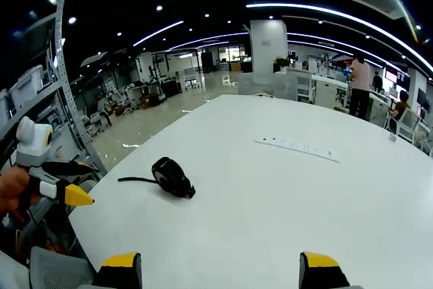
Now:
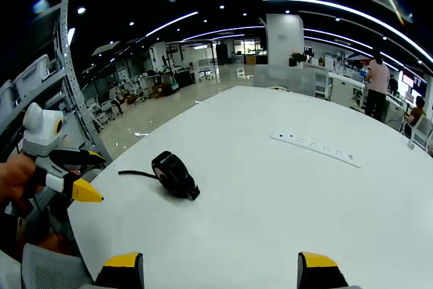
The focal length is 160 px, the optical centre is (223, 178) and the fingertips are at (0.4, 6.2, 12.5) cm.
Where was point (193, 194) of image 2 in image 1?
[190, 193]
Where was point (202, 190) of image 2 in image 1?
[197, 191]
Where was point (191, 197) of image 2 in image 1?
[189, 196]
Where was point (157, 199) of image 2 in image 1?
[156, 202]
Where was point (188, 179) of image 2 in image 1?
[185, 180]
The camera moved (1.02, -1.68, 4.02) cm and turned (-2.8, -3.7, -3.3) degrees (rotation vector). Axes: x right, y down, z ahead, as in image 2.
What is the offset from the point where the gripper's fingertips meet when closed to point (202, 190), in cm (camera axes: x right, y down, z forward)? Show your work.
Same point in image 1: (197, 191)
Lens distortion: small
Without the rotation = (197, 191) rotated by (2.8, 3.7, 3.3) degrees = (207, 182)
Disparity in y = 182 - 190 = -8 px, too small to triangulate
Estimated depth ~ 33.5 cm
Right of the camera = (x - centre x) * depth / focal length = (202 - 223) * 33.5 / 160 = -4.4 cm
Down from the camera = (y - centre y) * depth / focal length = (190 - 178) * 33.5 / 160 = 2.5 cm
Offset = (right, down, depth) - fingertips = (-4.4, 2.5, 33.5) - (0.4, 6.2, 12.5) = (-4.8, -3.7, 21.0) cm
Between the fingers? no
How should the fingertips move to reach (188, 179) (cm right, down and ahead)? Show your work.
Same point in image 1: (185, 180)
Lens distortion: small
Without the rotation = (185, 180) rotated by (2.8, 3.7, 3.3) degrees = (196, 170)
Disparity in y = 170 - 179 = -9 px, too small to triangulate
Estimated depth ~ 31.2 cm
Right of the camera = (x - centre x) * depth / focal length = (188 - 223) * 31.2 / 160 = -6.8 cm
Down from the camera = (y - centre y) * depth / focal length = (179 - 178) * 31.2 / 160 = 0.2 cm
Offset = (right, down, depth) - fingertips = (-6.8, 0.2, 31.2) - (0.4, 6.2, 12.5) = (-7.2, -6.0, 18.7) cm
Between the fingers? no
